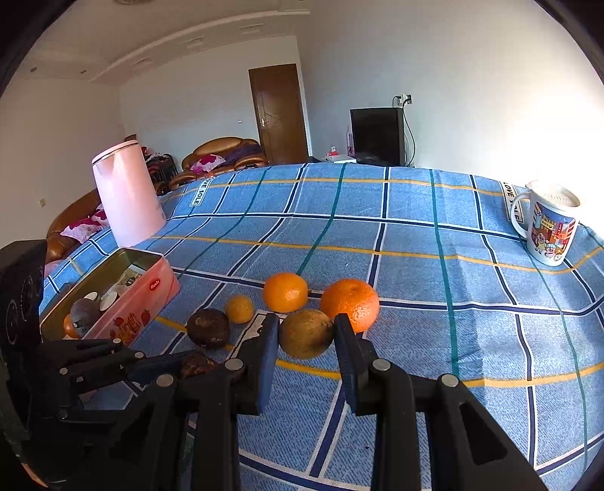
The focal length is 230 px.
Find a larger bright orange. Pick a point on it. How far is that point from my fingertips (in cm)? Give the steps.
Where the fingertips would meet: pixel (306, 324), depth ≈ 12.9 cm
Larger bright orange: pixel (353, 297), depth ≈ 16.6 cm
Ahead = object depth - fingertip depth = 16.6 - 12.9 = 3.7 cm
Right of the fingertips ≈ 3.4 cm
Down from the fingertips ≈ -0.9 cm
Straight-line distance = √(ahead² + right² + down²) = √(3.7² + 3.4² + (-0.9)²) = 5.1 cm
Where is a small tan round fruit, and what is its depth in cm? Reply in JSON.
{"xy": [307, 331], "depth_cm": 10.8}
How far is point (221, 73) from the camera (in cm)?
293.9
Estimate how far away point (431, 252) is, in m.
0.247
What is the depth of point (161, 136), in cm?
322.2
